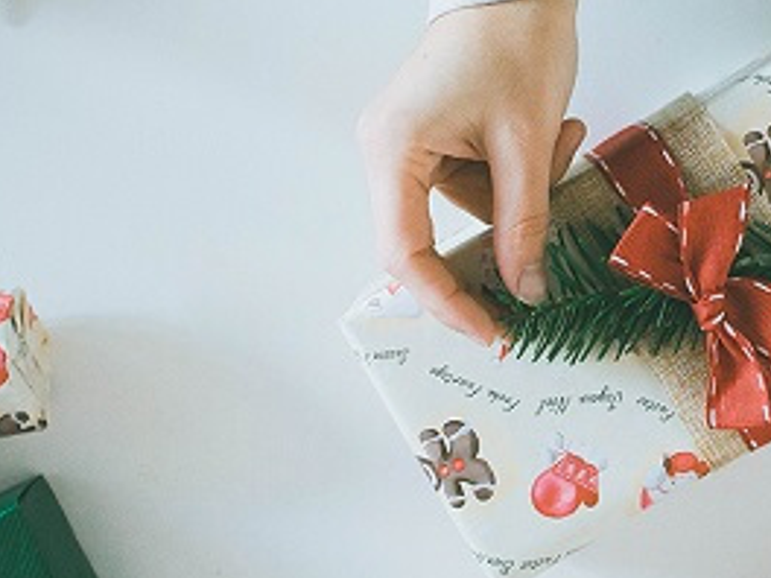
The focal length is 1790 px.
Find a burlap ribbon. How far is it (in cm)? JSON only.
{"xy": [690, 363], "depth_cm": 72.2}
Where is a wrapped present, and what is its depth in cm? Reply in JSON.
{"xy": [681, 270], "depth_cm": 68.6}
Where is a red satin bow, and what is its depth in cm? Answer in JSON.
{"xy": [725, 310], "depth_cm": 69.1}
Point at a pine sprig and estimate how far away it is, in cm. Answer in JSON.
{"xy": [638, 307], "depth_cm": 70.0}
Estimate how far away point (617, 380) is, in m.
0.722
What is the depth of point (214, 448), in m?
0.813
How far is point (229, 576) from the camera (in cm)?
81.9
